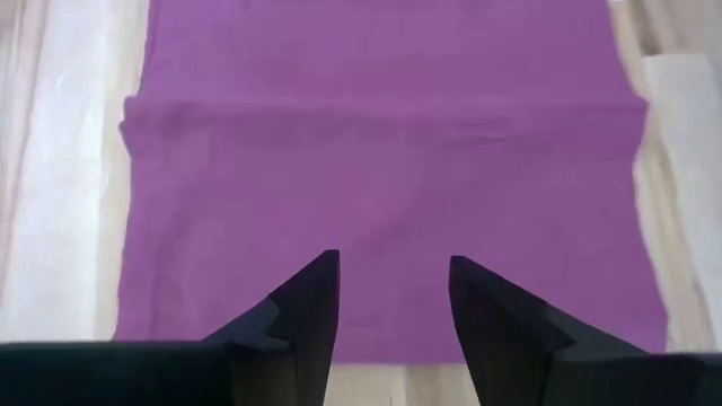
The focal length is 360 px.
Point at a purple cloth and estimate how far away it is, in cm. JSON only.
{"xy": [402, 131], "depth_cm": 16.2}
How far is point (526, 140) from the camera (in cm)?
16.0
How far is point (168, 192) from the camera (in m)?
0.159
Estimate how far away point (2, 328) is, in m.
0.147
